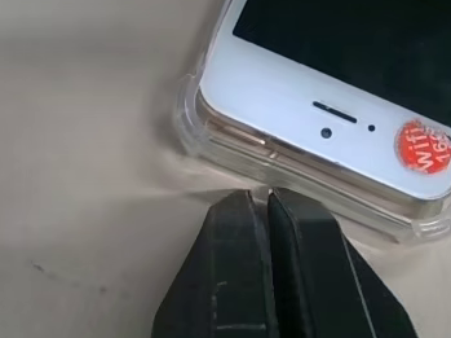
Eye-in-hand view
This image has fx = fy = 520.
The round red sticker: how wide?
0.011 m
Find the distance between the round red sticker and the camera.
0.099 m
